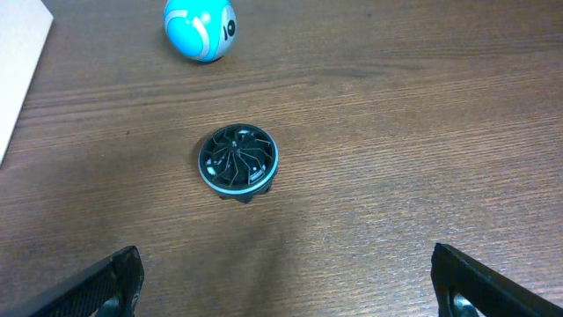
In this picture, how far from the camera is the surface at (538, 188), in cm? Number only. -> 19.6
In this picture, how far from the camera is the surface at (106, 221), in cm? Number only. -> 19.0
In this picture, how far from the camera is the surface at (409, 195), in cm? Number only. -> 19.5
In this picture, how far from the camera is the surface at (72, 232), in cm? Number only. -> 18.7
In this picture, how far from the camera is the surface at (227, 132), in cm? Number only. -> 19.7
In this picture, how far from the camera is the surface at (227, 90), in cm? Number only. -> 24.7
